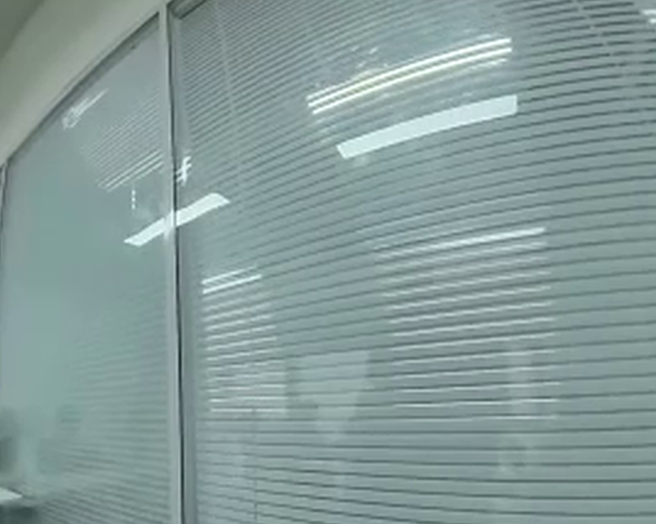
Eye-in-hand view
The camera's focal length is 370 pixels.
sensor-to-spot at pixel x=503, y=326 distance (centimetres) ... 45.9
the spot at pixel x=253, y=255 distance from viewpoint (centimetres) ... 61.7
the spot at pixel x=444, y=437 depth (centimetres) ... 44.7
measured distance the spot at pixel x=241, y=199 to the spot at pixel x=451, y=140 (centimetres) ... 33.6
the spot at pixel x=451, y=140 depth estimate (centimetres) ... 54.7
